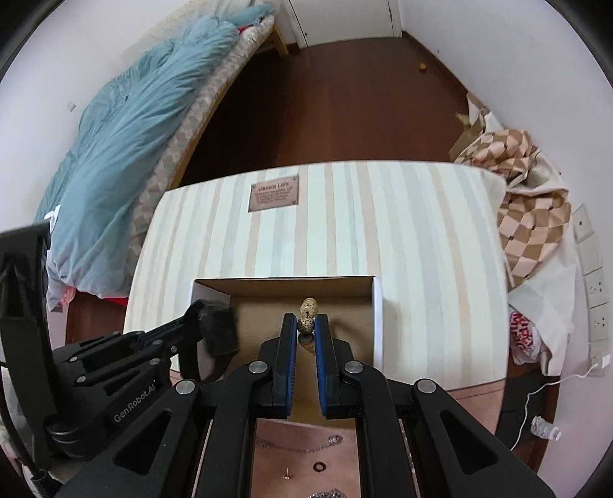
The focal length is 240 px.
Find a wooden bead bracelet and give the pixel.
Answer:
(308,310)

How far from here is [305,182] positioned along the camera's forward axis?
307 millimetres

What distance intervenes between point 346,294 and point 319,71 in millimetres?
1601

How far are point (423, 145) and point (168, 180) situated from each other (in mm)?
909

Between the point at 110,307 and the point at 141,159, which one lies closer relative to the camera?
the point at 141,159

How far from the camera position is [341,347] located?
91 mm

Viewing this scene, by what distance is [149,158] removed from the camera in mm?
420

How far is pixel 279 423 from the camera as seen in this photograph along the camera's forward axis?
8.35 inches

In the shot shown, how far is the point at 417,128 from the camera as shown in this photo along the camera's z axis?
0.82 m

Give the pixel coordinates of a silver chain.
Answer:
[335, 440]

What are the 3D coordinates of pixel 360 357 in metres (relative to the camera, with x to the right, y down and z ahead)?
(0.054, 0.095, 0.214)

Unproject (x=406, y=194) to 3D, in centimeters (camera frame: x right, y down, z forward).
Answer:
(12.3, -8.0, 26.0)

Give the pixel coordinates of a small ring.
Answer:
[319,466]

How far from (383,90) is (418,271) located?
1.20 meters

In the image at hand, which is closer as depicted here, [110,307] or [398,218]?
[398,218]

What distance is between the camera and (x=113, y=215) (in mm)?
349

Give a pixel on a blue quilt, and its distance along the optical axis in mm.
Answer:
(126, 153), 363 mm

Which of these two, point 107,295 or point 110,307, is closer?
point 107,295

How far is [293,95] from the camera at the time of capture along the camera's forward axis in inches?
44.65

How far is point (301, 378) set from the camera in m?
0.22

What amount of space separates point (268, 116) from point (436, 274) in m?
1.24

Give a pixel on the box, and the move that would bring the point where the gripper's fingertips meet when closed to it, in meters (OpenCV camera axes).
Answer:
(377, 318), offset (0.051, 0.005, 0.030)
